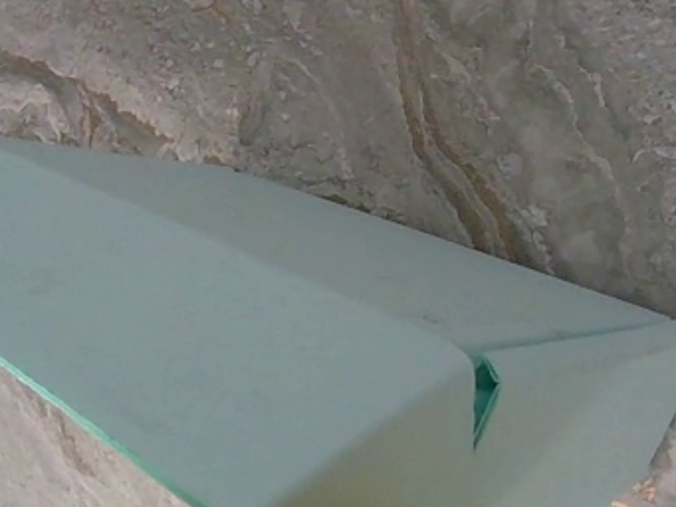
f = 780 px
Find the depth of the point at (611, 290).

19.2cm.

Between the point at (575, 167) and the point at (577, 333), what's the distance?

7.8cm.

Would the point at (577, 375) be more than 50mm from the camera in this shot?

Yep.

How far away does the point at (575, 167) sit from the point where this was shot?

19.6cm.

